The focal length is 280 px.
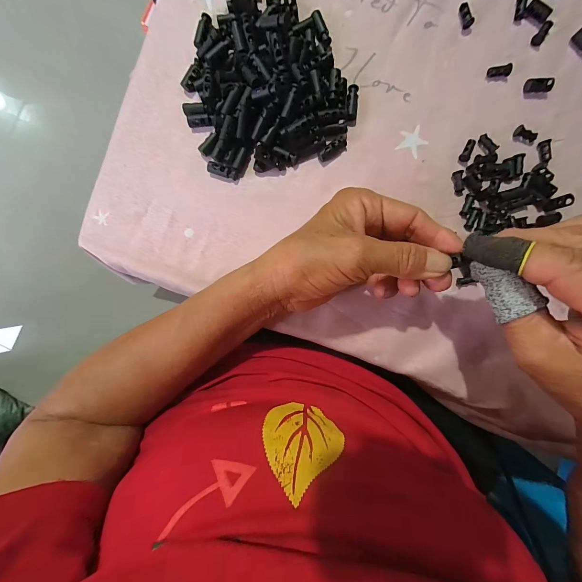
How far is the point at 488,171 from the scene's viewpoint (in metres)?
0.226

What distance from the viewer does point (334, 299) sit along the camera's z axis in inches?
9.26

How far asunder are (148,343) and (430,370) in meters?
0.227

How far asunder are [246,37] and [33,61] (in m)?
1.520

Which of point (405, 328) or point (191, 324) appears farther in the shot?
point (405, 328)

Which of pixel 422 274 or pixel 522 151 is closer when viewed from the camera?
pixel 422 274

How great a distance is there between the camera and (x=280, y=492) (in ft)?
0.445

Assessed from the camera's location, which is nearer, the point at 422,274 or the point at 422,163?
the point at 422,274

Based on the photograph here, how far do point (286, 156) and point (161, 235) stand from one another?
12.6 centimetres

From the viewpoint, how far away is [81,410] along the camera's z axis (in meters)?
0.207

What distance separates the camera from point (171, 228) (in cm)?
24.9

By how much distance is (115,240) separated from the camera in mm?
252

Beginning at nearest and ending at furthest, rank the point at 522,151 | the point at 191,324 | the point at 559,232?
the point at 559,232, the point at 191,324, the point at 522,151

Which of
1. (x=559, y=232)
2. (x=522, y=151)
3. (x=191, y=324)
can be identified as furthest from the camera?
(x=522, y=151)

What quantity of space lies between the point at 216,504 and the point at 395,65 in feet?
1.082

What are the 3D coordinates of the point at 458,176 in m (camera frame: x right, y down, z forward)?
(0.138, -0.093, 0.229)

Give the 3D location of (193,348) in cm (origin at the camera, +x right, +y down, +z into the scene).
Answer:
(-7.1, 4.3, 20.6)

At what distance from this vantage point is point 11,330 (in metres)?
1.410

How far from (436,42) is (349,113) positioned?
0.305 feet

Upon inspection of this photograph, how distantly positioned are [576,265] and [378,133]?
17.4 centimetres

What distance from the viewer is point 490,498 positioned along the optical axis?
265 millimetres

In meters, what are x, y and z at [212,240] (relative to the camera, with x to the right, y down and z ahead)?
(-0.068, -0.043, 0.248)

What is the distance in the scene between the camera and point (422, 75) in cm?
23.4
